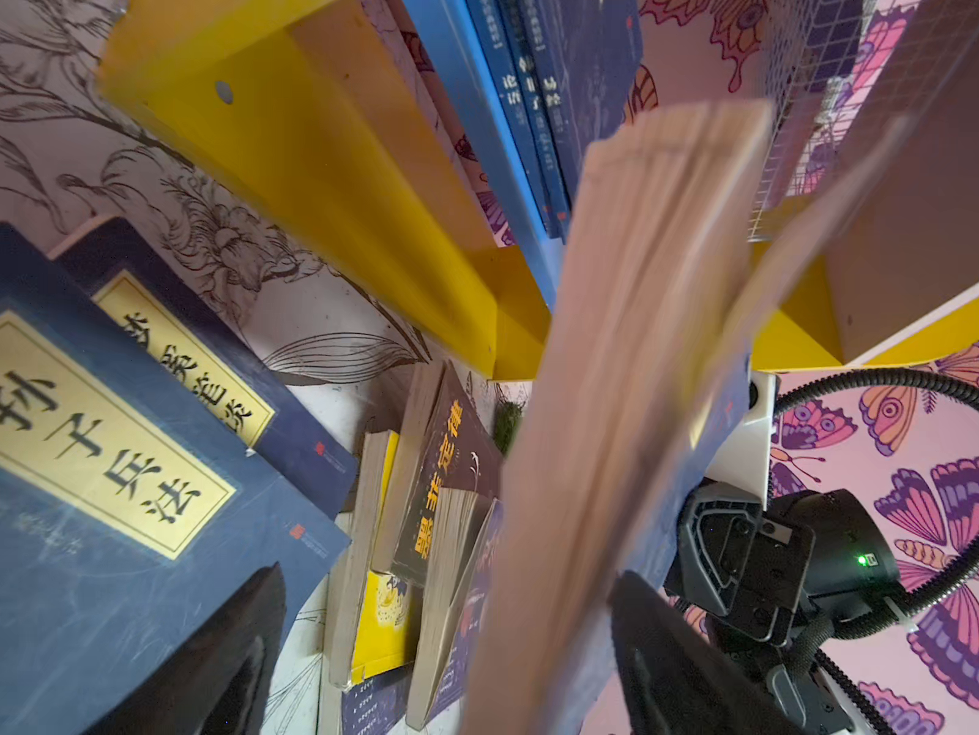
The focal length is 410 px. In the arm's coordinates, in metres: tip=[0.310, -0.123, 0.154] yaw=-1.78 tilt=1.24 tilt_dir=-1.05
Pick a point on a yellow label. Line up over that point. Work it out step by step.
Yellow label: at (1, 394)
Going straight down, the gripper lands at: (129, 551)
Offset right in the image ≈ -0.042 m
Offset up in the image ≈ 0.045 m
Image right, in the arm's axes = (cos(yaw), sin(yaw)) = (cos(-1.78), sin(-1.78)) = (-0.208, -0.978)
Image up, in the arm's axes = (-sin(yaw), cos(yaw)) = (0.978, -0.208)
Move = offset right × image right + offset up × image up = -0.042 × (-0.208, -0.978) + 0.045 × (0.978, -0.208) = (0.053, 0.032) m
Goal = tip + move = (0.310, -0.123) + (0.053, 0.032) = (0.363, -0.091) m
Distance to move = √(0.053² + 0.032²) = 0.062 m
Lined up to begin with (within 0.02 m)? 0.062 ≥ 0.02, so no
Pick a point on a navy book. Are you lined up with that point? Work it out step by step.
Navy book: at (83, 516)
Going straight down, the gripper lands at: (129, 551)
Offset right in the image ≈ -0.015 m
Offset up in the image ≈ 0.012 m
Image right, in the arm's axes = (cos(yaw), sin(yaw)) = (cos(-1.78), sin(-1.78)) = (-0.208, -0.978)
Image up, in the arm's axes = (-sin(yaw), cos(yaw)) = (0.978, -0.208)
Move = offset right × image right + offset up × image up = -0.015 × (-0.208, -0.978) + 0.012 × (0.978, -0.208) = (0.015, 0.012) m
Goal = tip + move = (0.310, -0.123) + (0.015, 0.012) = (0.325, -0.111) m
Distance to move = √(0.015² + 0.012²) = 0.019 m
Lined up (within 0.02 m)? 0.019 < 0.02, so yes
